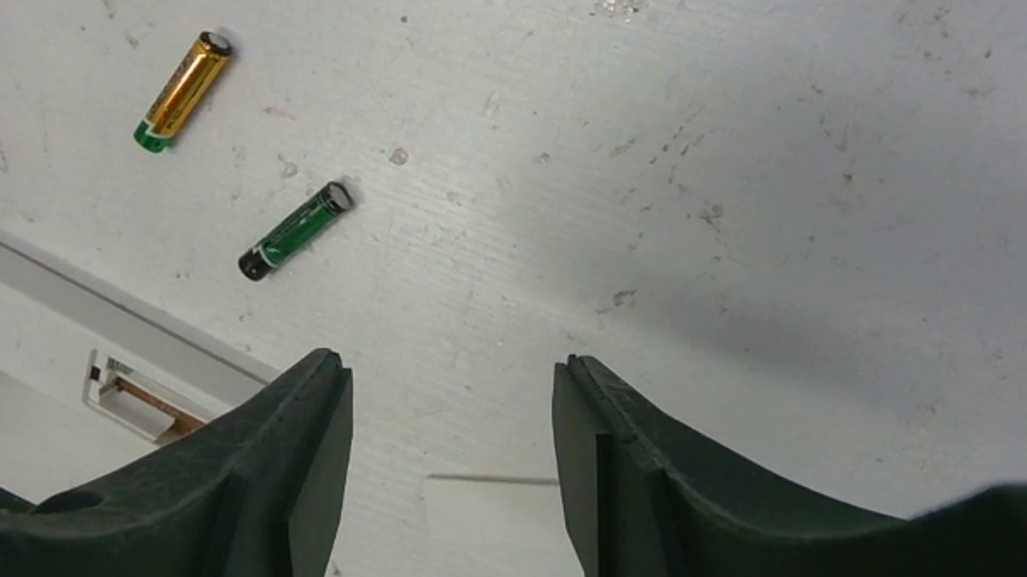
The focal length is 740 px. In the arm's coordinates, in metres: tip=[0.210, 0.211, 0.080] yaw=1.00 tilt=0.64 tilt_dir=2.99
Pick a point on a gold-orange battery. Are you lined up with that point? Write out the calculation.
Gold-orange battery: pixel (207, 58)
Going straight down, the gripper lands at: (526, 264)
Gap right in the image ≈ -0.097 m
Gap up in the image ≈ 0.058 m
Image right, in the arm's axes = (cos(yaw), sin(yaw)) = (cos(1.00), sin(1.00)) = (0.540, 0.841)
Image up, in the arm's axes = (-sin(yaw), cos(yaw)) = (-0.841, 0.540)
Move = gap right * image right + gap up * image up = -0.097 * (0.540, 0.841) + 0.058 * (-0.841, 0.540) = (-0.101, -0.050) m
New position = tip + move = (0.210, 0.211) + (-0.101, -0.050) = (0.109, 0.161) m
Length of the move = sqrt((-0.101)^2 + (-0.050)^2) = 0.113 m
Lined up (within 0.02 m)? 0.113 >= 0.02, so no
